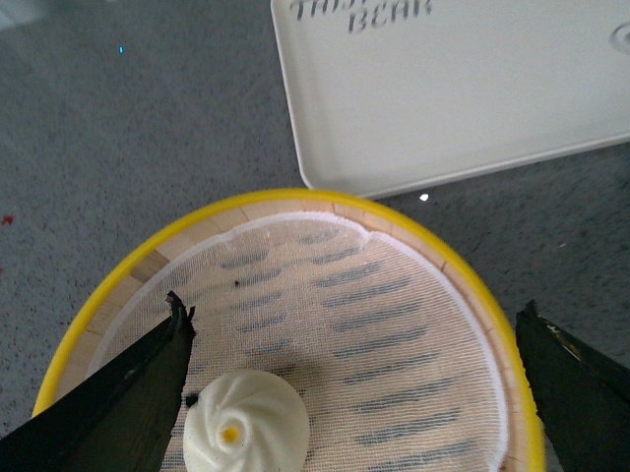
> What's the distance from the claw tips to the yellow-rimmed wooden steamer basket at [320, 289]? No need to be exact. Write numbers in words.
twelve centimetres
